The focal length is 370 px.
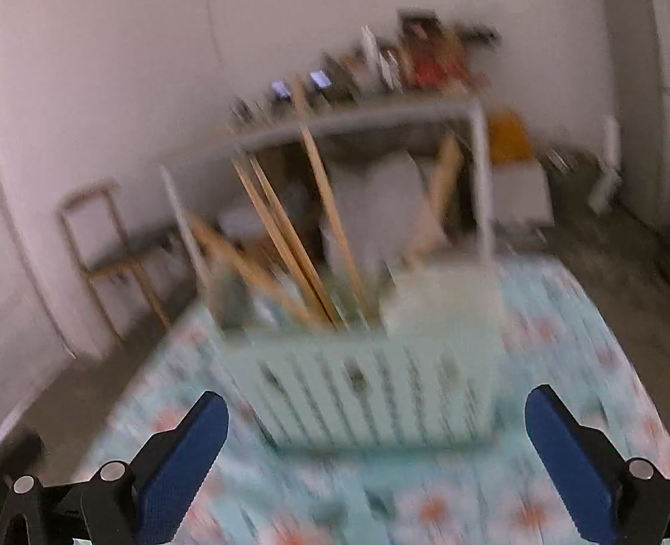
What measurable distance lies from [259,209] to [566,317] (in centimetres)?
33.2

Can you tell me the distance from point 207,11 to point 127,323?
2.18 metres

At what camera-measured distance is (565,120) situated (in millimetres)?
1717

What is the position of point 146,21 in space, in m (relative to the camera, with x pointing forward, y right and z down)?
(1.638, -1.181, -1.513)

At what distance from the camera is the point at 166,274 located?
1954mm

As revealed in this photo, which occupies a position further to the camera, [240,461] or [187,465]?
[240,461]

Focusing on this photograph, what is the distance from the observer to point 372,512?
0.23 meters

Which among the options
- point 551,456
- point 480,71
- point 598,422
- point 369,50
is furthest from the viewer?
point 480,71

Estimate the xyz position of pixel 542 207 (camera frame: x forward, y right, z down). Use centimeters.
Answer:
(158.4, 100.3, -33.2)

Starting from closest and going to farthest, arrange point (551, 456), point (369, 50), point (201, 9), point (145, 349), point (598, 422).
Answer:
1. point (551, 456)
2. point (598, 422)
3. point (369, 50)
4. point (145, 349)
5. point (201, 9)

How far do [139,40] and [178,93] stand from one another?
463 mm

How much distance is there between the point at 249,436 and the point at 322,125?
90.9cm

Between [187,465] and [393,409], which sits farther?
[393,409]

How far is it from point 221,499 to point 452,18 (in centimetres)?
230.3

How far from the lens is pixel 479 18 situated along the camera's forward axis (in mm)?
1628

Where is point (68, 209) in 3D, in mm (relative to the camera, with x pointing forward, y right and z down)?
(1324, -1201, -292)

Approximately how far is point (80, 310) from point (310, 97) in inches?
54.08

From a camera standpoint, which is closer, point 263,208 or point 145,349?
point 263,208

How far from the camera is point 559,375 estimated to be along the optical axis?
0.28 m

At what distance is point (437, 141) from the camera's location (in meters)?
1.92

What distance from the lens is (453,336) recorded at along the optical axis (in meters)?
0.19

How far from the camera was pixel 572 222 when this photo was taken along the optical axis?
164.7 centimetres

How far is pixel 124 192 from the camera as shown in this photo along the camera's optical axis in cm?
166.6
